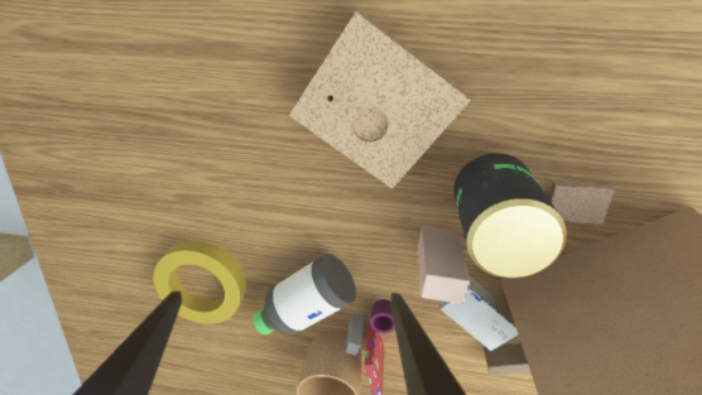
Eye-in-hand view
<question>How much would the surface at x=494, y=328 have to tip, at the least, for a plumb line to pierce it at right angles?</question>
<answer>0°.</answer>
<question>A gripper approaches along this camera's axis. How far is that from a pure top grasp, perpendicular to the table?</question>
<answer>27°.</answer>
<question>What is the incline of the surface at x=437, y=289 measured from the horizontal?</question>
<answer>0°.</answer>
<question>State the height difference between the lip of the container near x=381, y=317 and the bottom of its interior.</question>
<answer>2.3 centimetres.</answer>
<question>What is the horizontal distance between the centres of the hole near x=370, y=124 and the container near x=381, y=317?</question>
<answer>24.7 centimetres.</answer>
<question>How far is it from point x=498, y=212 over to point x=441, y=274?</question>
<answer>8.8 centimetres.</answer>
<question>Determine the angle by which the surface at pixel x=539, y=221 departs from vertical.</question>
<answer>90°.</answer>
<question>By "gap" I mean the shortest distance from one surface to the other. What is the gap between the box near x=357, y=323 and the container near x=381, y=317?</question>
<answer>1.3 centimetres.</answer>
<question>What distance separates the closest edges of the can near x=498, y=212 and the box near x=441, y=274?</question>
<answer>2.3 centimetres.</answer>
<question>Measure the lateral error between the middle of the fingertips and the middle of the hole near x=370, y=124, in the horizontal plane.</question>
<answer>2.1 centimetres.</answer>
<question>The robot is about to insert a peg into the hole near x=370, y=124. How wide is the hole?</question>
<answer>3.3 centimetres.</answer>
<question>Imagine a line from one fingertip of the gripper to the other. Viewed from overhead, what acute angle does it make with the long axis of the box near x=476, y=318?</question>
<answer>39°.</answer>
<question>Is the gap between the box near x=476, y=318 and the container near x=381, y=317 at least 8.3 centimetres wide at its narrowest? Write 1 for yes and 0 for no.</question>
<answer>0</answer>
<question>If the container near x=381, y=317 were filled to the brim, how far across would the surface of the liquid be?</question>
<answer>2.4 centimetres.</answer>
